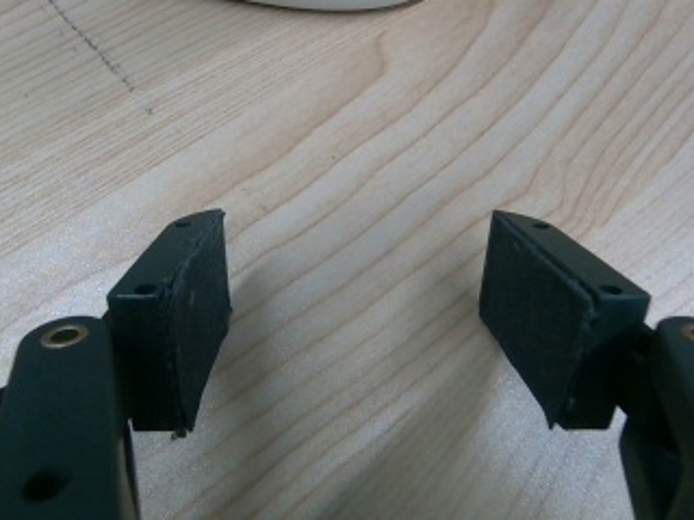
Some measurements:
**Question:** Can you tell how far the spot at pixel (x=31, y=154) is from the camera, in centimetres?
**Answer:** 12.2 cm, roughly.

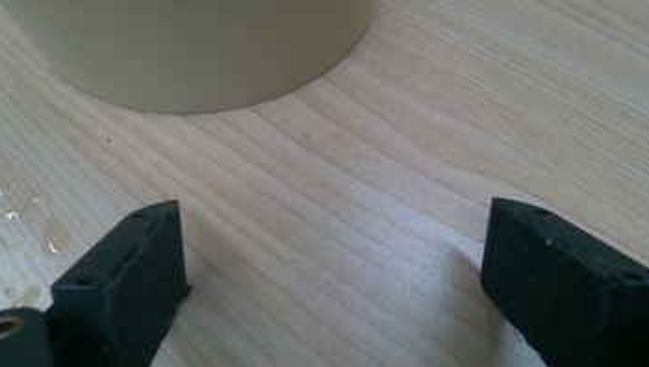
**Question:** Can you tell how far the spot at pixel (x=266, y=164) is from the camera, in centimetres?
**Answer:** 11.8 cm, roughly.

